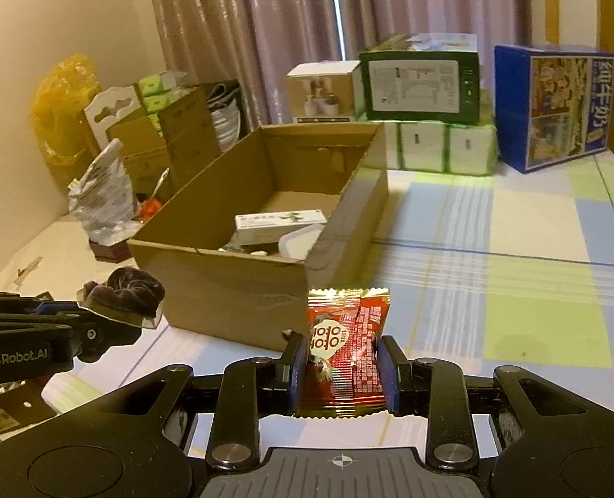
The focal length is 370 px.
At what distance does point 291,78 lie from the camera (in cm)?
70.0

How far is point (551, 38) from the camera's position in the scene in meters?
0.86

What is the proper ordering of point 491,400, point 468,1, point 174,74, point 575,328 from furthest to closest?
point 174,74, point 468,1, point 575,328, point 491,400

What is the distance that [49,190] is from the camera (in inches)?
59.89

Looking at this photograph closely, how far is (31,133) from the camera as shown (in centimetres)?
135.9

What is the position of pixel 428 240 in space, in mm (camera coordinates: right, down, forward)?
(171, -12, 518)

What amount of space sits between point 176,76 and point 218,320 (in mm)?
1464

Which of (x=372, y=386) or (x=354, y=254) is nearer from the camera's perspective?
(x=372, y=386)

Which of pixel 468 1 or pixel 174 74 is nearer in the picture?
pixel 468 1

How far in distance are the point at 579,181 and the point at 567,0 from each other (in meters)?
0.61

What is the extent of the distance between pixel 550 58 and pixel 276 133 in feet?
1.65

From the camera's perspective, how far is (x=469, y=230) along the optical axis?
20.41 inches

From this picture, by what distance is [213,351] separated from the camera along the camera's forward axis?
0.42 metres

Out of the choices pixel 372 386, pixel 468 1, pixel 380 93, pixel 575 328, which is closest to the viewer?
pixel 372 386

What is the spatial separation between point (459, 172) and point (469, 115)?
0.11m

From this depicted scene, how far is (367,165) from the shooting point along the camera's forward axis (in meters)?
0.47

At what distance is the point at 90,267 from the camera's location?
1174 mm

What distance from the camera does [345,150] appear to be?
1.959 ft

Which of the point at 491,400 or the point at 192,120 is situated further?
the point at 192,120

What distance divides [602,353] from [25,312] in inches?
19.69

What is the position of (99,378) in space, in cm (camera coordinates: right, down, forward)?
(-26.3, 15.9, 40.4)

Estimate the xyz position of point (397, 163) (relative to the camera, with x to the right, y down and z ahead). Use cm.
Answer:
(17.0, -16.3, 69.2)

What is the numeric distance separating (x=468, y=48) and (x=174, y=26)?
1862 millimetres
